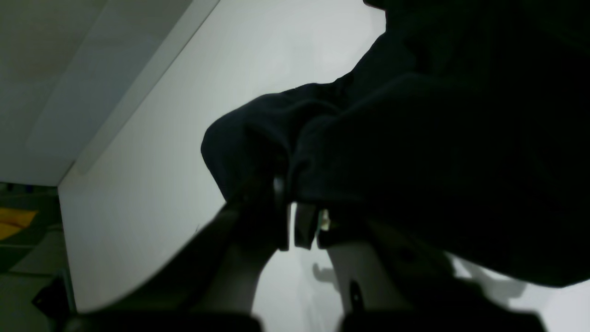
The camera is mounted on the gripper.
Query: If I'm looking through this camera, how far away is the surface at [238, 101]? Roughly is fine. Reply in plain English.
Result: In camera coordinates, the surface at [238, 101] has a depth of 352 mm.
